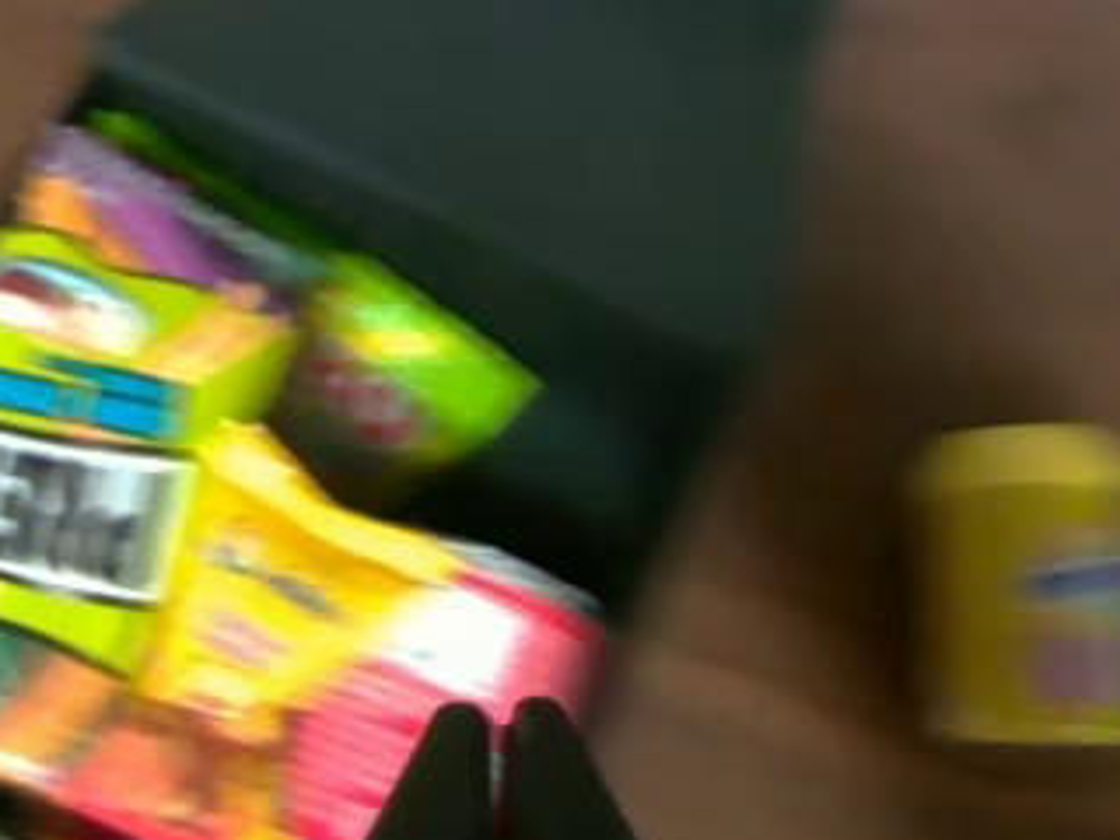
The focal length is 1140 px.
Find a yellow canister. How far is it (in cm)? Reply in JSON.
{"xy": [1041, 607], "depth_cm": 32.4}
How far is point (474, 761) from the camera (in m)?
0.082
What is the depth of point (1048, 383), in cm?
41.2
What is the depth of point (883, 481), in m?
0.390
